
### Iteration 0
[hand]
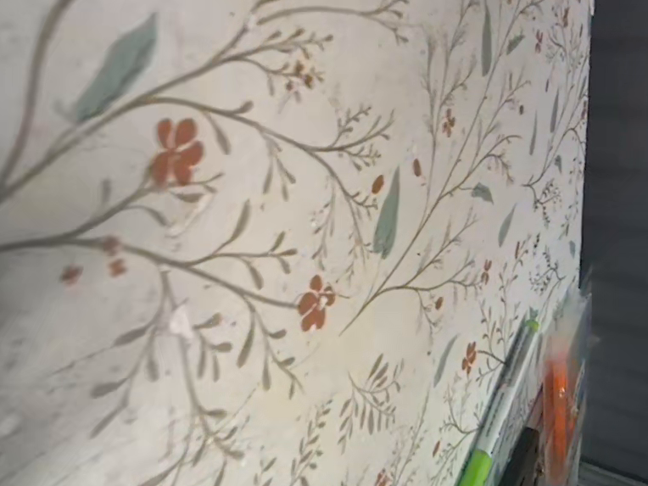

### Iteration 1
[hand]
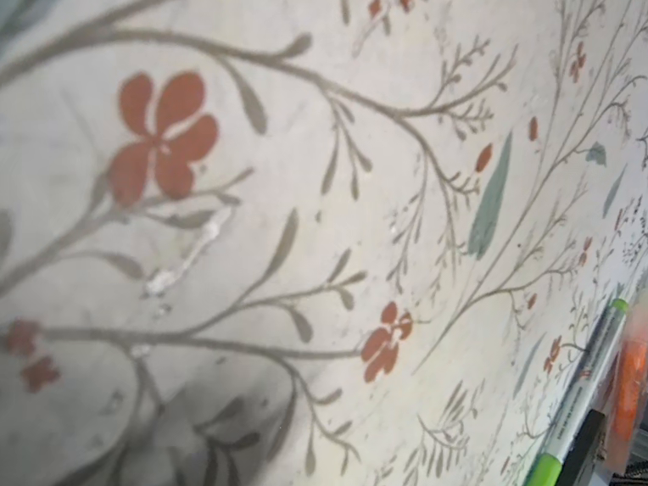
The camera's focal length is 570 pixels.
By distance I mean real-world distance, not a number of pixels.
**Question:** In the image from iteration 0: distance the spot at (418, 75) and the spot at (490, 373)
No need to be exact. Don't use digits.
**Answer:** eight inches

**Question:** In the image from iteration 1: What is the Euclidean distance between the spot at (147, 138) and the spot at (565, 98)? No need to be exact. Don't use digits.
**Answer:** six inches

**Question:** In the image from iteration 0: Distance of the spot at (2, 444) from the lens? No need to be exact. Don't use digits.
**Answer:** four inches

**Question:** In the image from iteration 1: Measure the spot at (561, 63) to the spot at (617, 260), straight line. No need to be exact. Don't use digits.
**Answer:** eight inches

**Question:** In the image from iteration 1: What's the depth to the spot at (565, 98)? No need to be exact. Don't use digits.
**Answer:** seven inches

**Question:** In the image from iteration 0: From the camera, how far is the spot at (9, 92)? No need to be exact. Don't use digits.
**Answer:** four inches

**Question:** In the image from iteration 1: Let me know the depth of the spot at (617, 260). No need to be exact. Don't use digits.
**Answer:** thirteen inches

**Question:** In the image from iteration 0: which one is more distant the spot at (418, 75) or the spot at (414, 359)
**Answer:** the spot at (414, 359)

